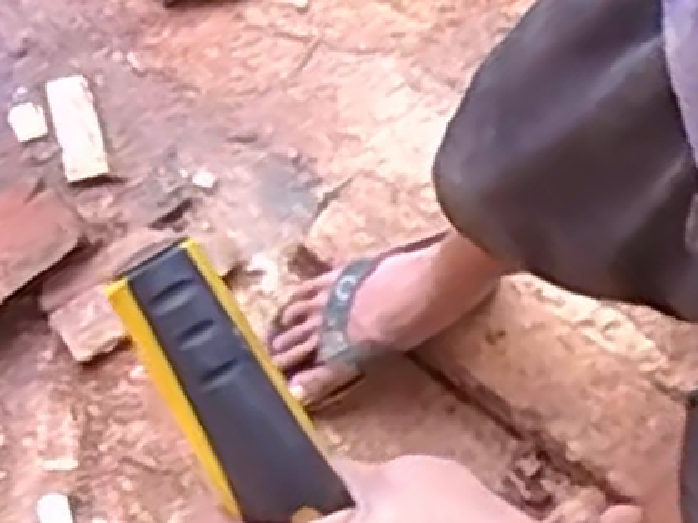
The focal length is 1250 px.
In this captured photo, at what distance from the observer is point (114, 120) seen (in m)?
1.32

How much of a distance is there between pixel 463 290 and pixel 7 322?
44.3cm

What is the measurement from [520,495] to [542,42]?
718mm

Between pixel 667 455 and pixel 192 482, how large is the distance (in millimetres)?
449

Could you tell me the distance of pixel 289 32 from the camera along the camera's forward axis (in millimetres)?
1374

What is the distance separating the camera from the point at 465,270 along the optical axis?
45.20 inches

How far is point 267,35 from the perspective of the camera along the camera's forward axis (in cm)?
136.8

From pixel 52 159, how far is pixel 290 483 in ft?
3.40

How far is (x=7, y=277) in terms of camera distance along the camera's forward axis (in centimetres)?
120.0

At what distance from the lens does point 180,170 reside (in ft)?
4.29

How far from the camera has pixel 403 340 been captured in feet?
3.94

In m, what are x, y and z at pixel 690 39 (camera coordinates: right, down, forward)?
(0.134, -0.089, 0.513)

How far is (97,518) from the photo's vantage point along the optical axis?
1.18 meters

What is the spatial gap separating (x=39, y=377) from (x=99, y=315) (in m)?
0.09

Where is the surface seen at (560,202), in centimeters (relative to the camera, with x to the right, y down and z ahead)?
(11.0, -3.2, 67.9)

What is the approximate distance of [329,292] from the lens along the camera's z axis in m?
1.22

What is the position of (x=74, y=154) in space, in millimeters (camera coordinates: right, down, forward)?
(-290, -113, 1298)
